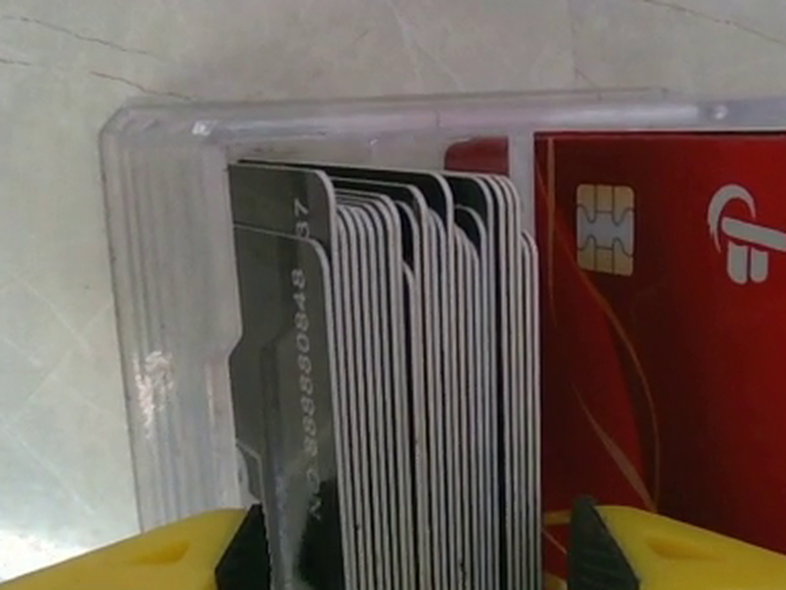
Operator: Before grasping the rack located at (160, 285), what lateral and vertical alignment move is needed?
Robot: 4.2cm left, then 0.9cm up
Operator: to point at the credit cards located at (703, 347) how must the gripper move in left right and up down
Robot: 3.2cm right, then 2.2cm up
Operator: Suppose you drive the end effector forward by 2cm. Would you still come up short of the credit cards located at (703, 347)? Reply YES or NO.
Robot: NO
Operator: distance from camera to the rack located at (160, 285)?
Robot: 13.1cm
